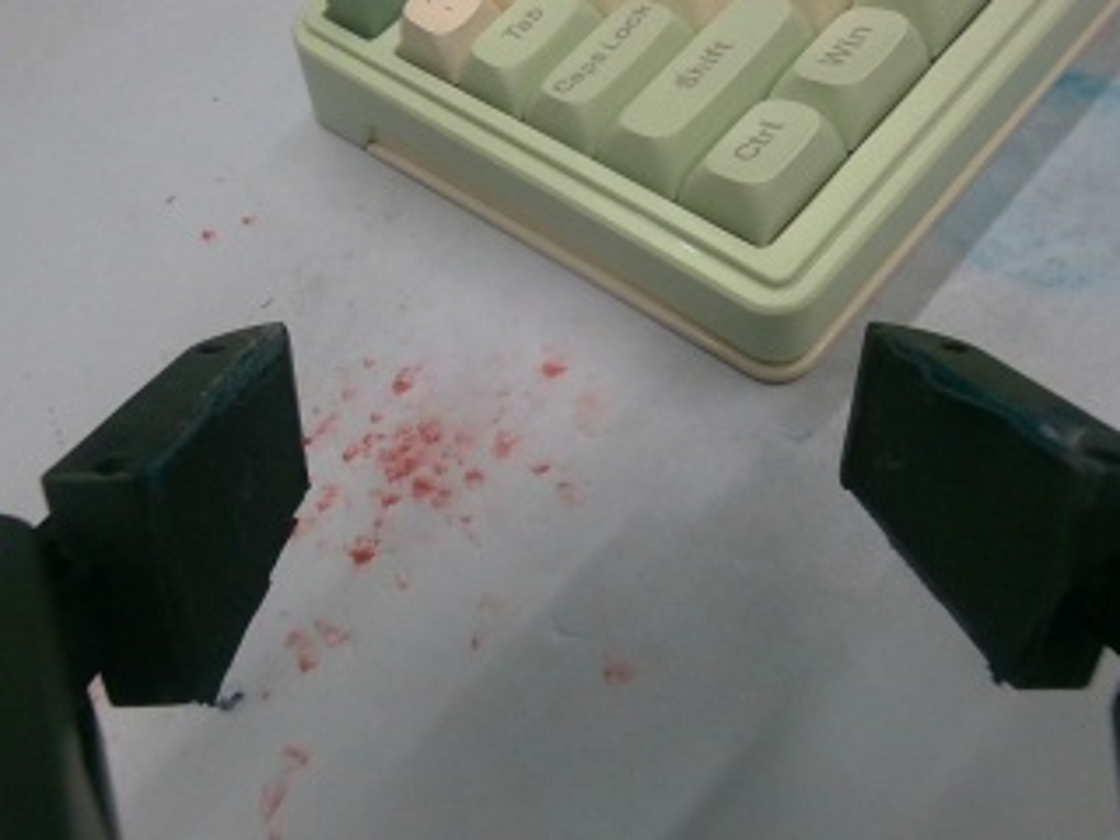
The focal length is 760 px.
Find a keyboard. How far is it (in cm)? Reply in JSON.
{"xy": [722, 148], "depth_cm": 12.3}
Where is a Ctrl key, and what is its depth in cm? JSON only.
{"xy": [775, 159], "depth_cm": 11.8}
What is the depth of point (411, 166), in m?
0.182
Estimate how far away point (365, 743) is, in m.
0.125
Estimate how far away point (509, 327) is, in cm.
15.6
